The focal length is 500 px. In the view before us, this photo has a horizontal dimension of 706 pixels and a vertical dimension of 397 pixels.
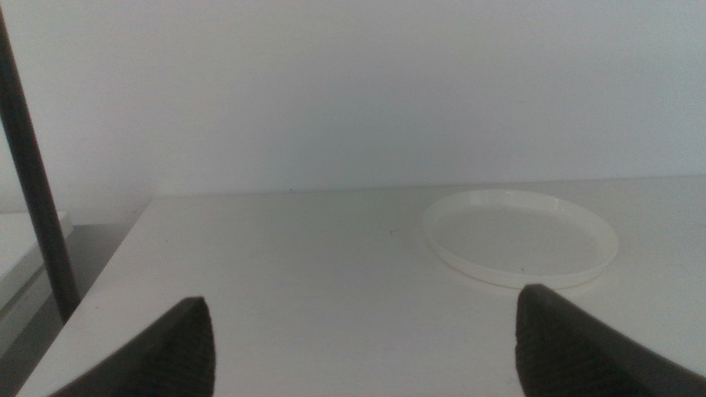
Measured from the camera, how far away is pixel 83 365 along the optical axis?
0.37 m

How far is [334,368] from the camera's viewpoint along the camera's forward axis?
36.5cm

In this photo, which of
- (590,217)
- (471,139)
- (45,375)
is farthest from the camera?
(471,139)

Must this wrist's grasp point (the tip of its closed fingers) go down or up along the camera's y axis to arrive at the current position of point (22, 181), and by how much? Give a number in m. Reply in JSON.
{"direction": "up", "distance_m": 0.045}

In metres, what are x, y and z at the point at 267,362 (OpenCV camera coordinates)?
(-0.063, 0.122, 0.373)

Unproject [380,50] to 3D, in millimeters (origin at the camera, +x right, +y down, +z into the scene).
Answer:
(33, -176, 592)

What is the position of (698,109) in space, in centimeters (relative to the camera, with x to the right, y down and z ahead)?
(44.4, -11.4, 64.1)

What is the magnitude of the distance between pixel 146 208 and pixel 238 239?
0.540 feet

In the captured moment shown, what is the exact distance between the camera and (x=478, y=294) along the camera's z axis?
448 mm

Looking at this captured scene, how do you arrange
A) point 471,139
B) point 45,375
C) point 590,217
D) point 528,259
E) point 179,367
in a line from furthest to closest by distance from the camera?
1. point 471,139
2. point 590,217
3. point 528,259
4. point 45,375
5. point 179,367

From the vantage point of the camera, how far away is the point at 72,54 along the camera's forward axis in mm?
578

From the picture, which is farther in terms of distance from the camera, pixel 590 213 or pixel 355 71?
pixel 355 71

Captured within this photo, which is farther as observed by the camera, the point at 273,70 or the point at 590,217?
the point at 273,70

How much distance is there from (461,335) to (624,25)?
1.434 feet

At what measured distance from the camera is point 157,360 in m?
0.09

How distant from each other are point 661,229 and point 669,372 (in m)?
0.55

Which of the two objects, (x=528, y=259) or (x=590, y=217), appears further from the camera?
(x=590, y=217)

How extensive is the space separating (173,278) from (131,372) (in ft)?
1.38

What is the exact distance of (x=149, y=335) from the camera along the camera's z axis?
0.313ft

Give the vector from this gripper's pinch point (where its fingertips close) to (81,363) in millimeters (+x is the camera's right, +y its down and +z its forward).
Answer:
(-206, 91, 254)

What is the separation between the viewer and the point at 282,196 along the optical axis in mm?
657

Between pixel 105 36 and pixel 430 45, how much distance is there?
0.37 meters

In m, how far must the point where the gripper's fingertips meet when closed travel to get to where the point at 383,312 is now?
0.31

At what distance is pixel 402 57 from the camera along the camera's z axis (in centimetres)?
59.7

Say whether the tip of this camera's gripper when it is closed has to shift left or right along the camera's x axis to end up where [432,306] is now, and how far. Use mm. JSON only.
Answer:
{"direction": "right", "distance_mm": 66}

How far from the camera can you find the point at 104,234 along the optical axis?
68.2cm

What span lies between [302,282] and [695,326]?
329mm
